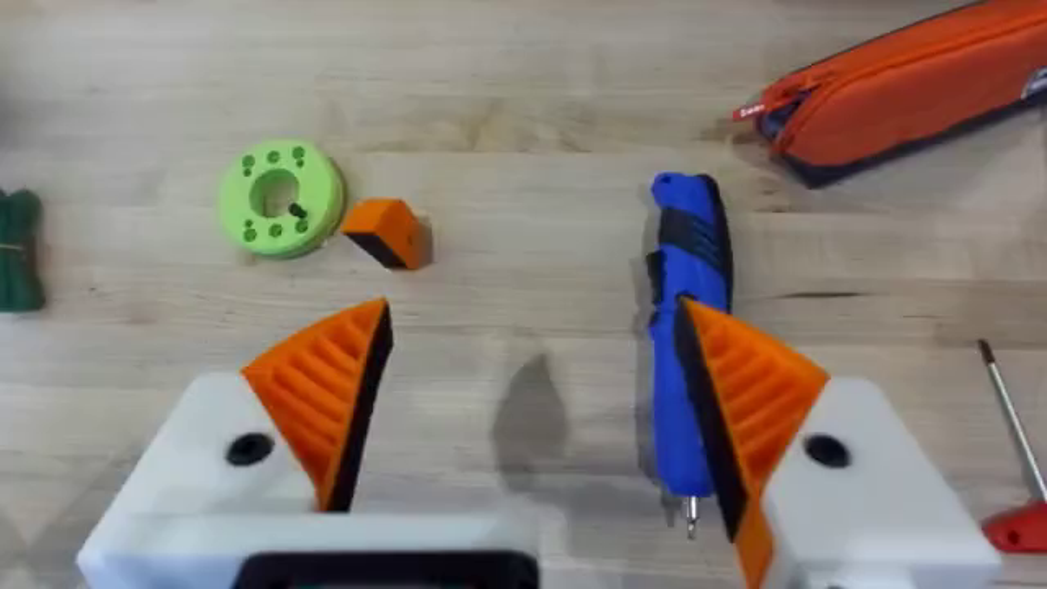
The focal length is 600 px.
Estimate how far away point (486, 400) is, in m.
0.41
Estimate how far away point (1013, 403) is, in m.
0.38
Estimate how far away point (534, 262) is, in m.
0.42
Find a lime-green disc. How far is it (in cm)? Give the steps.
Location: (282, 234)
Endpoints: (220, 199), (344, 199)
Apparent span = 344 − 220 = 124 px
Real span ≈ 9.0 cm
Distance = focal length × real span / apparent span = 600 × 9.0 / 124 = 43.5 cm
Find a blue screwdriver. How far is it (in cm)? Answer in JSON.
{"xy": [692, 262], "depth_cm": 37.7}
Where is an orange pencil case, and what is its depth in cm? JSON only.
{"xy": [951, 72], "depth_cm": 34.0}
